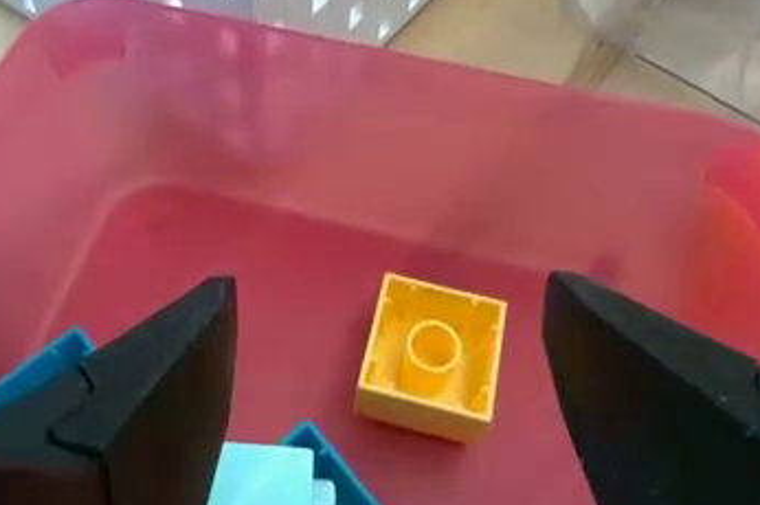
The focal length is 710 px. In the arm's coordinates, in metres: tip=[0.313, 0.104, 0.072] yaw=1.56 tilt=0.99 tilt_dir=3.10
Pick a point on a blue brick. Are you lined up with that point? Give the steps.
Blue brick: at (280, 479)
Where the gripper would land if lowered vertically: (358, 458)
Gap right in the picture ≈ -0.018 m
Gap up in the picture ≈ -0.019 m
Picture right, in the arm's axes = (cos(yaw), sin(yaw)) = (cos(1.56), sin(1.56)) = (0.011, 1.000)
Picture up, in the arm's axes = (-sin(yaw), cos(yaw)) = (-1.000, 0.011)
Move = gap right * picture right + gap up * picture up = -0.018 * (0.011, 1.000) + (-0.019) * (-1.000, 0.011) = (0.019, -0.018) m
Target = tip + move = (0.313, 0.104) + (0.019, -0.018) = (0.332, 0.086) m
Distance to move = sqrt(0.019^2 + (-0.018)^2) = 0.026 m
Lined up (within 0.02 m)? 0.026 >= 0.02, so no
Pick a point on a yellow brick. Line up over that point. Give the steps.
Yellow brick: at (433, 356)
Where the gripper would land if lowered vertically: (358, 458)
Gap right in the picture ≈ 0.018 m
Gap up in the picture ≈ 0.019 m
Picture right, in the arm's axes = (cos(yaw), sin(yaw)) = (cos(1.56), sin(1.56)) = (0.011, 1.000)
Picture up, in the arm's axes = (-sin(yaw), cos(yaw)) = (-1.000, 0.011)
Move = gap right * picture right + gap up * picture up = 0.018 * (0.011, 1.000) + 0.019 * (-1.000, 0.011) = (-0.019, 0.018) m
Target = tip + move = (0.313, 0.104) + (-0.019, 0.018) = (0.294, 0.122) m
Distance to move = sqrt((-0.019)^2 + 0.018^2) = 0.026 m
Lined up before the move (within 0.02 m)? 0.026 >= 0.02, so no
